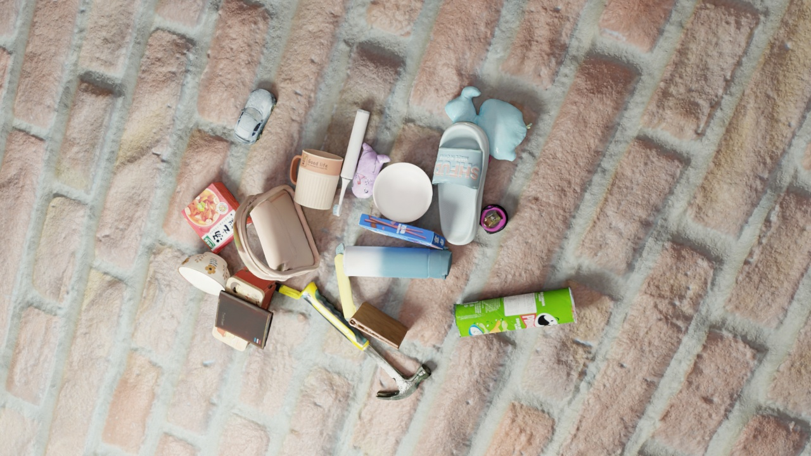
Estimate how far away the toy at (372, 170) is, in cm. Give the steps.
Edges: (376, 152), (353, 194)
Physical span ~ 9.7 cm
Apparent span = sqrt((376 - 353)**2 + (194 - 152)**2) = 48 px
Focal length ~ 580 px
Depth = focal length * physical span / apparent span = 580 * 9.7 / 48 = 117.2 cm
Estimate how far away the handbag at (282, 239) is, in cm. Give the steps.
Edges: (255, 194), (286, 280)
Physical span ~ 17.9 cm
Apparent span = sqrt((286 - 255)**2 + (280 - 194)**2) = 91 px
Depth = focal length * physical span / apparent span = 580 * 17.9 / 91 = 114.1 cm
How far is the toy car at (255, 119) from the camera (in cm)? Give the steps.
Edges: (266, 90), (242, 142)
Physical span ~ 12.0 cm
Apparent span = sqrt((266 - 242)**2 + (142 - 90)**2) = 57 px
Depth = focal length * physical span / apparent span = 580 * 12.0 / 57 = 122.1 cm
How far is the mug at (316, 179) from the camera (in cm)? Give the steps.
Edges: (317, 150), (317, 209)
Physical span ~ 12.2 cm
Apparent span = 209 - 150 = 59 px
Depth = focal length * physical span / apparent span = 580 * 12.2 / 59 = 119.9 cm
